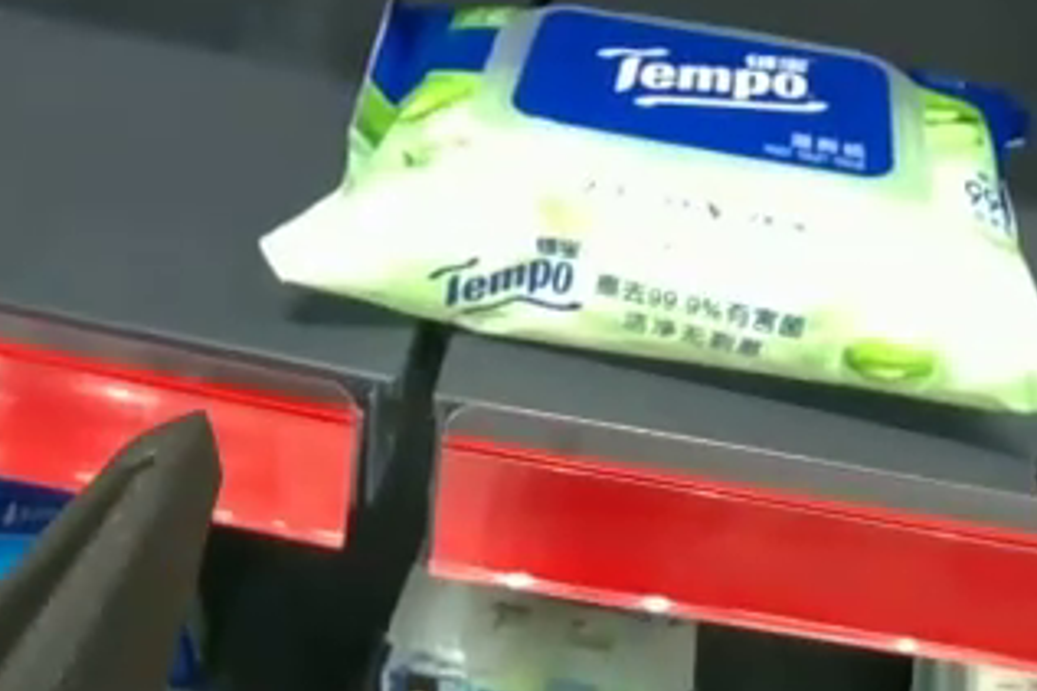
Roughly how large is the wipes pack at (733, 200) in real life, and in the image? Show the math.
Physical size: about 17.9 cm
Endpoints: (347, 142), (1020, 244)
Size in the image = sqrt((1020 - 347)^2 + (244 - 142)^2) = 681 px
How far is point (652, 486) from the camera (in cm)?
27.1
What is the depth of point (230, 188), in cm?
31.7
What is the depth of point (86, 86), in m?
0.341
